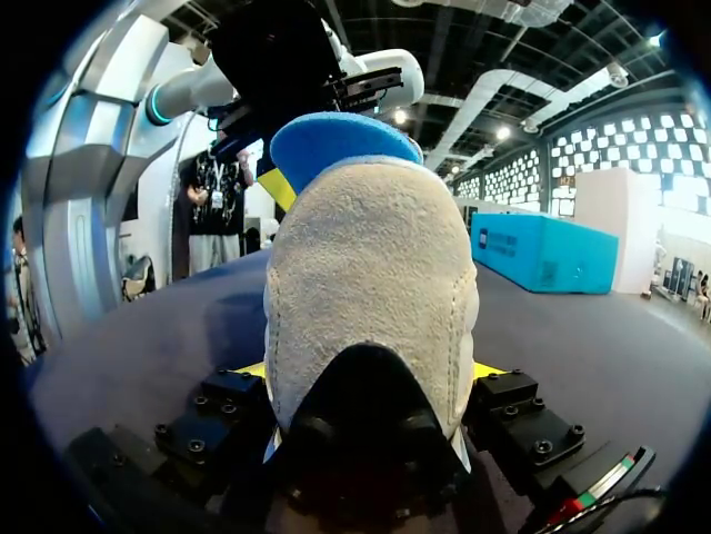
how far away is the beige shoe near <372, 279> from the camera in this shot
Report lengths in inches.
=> About 2.4 in from the camera.
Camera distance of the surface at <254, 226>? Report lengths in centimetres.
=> Roughly 330.0 cm from the viewpoint.
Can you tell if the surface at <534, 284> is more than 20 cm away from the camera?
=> Yes.
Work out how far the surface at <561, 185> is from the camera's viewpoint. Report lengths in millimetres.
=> Its depth is about 4262 mm.
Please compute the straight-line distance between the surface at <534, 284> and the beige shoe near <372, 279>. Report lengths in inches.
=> Approximately 16.4 in.
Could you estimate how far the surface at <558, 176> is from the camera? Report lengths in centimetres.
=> Somewhere near 430.0 cm.
